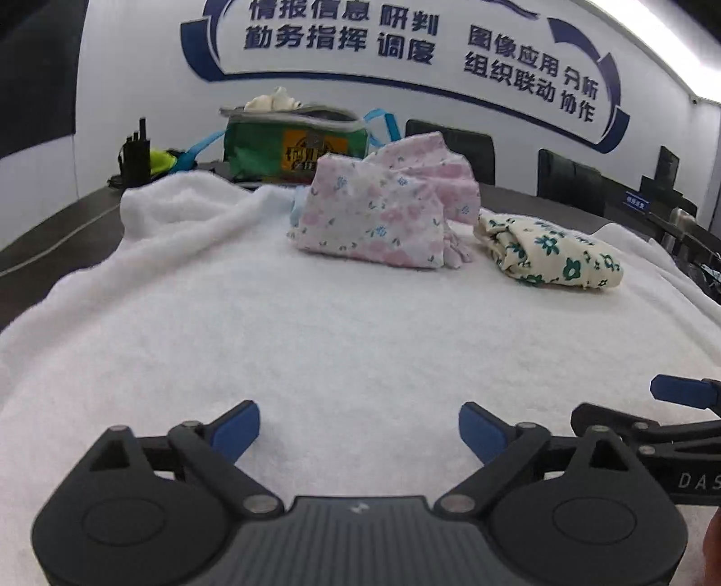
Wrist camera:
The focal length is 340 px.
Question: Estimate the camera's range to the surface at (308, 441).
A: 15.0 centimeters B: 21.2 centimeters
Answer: A

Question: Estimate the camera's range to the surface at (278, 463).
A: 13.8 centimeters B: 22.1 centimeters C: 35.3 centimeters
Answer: A

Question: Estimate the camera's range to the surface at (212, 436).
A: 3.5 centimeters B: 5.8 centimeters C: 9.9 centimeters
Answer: C

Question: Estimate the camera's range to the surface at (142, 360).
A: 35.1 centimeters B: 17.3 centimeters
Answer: B

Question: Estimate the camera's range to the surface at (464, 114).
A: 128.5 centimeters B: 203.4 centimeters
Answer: B

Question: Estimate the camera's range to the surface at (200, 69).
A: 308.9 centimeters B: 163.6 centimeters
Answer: B

